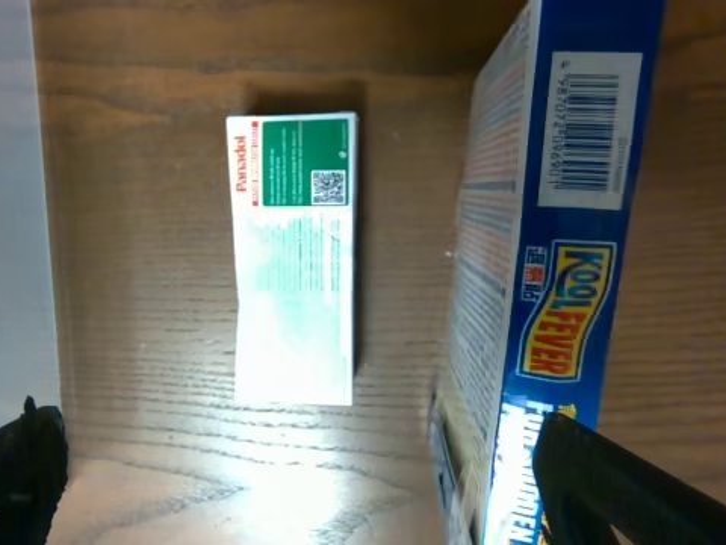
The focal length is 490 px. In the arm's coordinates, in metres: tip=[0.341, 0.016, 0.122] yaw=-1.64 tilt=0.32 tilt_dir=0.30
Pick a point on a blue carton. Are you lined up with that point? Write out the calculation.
Blue carton: at (561, 93)
Where the gripper would land: (332, 321)
Gap right in the picture ~ 0.054 m
Gap up in the picture ~ 0.071 m
Picture right, in the arm's axes = (cos(yaw), sin(yaw)) = (cos(-1.64), sin(-1.64)) = (-0.069, -0.998)
Picture up, in the arm's axes = (-sin(yaw), cos(yaw)) = (0.998, -0.069)
Move = gap right * picture right + gap up * picture up = 0.054 * (-0.069, -0.998) + 0.071 * (0.998, -0.069) = (0.067, -0.059) m
Target = tip + move = (0.341, 0.016) + (0.067, -0.059) = (0.408, -0.043) m
Length of the move = sqrt(0.067**2 + (-0.059)**2) = 0.089 m
Lined up (within 0.02 m)? 0.089 >= 0.02, so no
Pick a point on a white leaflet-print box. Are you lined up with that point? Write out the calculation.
White leaflet-print box: at (292, 152)
Where the gripper would land: (332, 321)
Gap right in the picture ~ -0.017 m
Gap up in the picture ~ 0.067 m
Picture right, in the arm's axes = (cos(yaw), sin(yaw)) = (cos(-1.64), sin(-1.64)) = (-0.069, -0.998)
Picture up, in the arm's axes = (-sin(yaw), cos(yaw)) = (0.998, -0.069)
Move = gap right * picture right + gap up * picture up = -0.017 * (-0.069, -0.998) + 0.067 * (0.998, -0.069) = (0.068, 0.012) m
Target = tip + move = (0.341, 0.016) + (0.068, 0.012) = (0.409, 0.028) m
Length of the move = sqrt(0.068**2 + 0.012**2) = 0.069 m
Lined up (within 0.02 m)? 0.069 >= 0.02, so no
